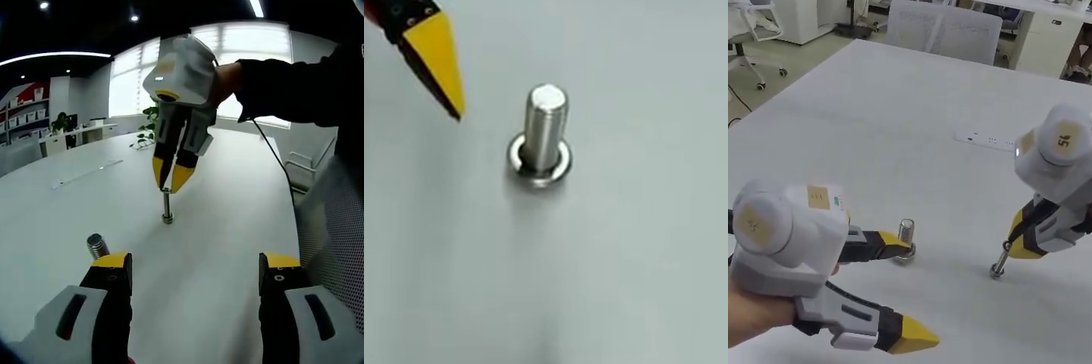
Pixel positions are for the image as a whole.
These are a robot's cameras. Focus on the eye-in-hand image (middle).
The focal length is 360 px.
The 3D distance between the spot at (576, 227) and the large bolt at (544, 126) comes to 3 in.
The estimated depth of the large bolt at (544, 126) from the camera is 7 in.
In this image, the depth of the spot at (649, 117) is roughly 10 in.
The estimated depth of the spot at (652, 361) from the camera is 7 in.
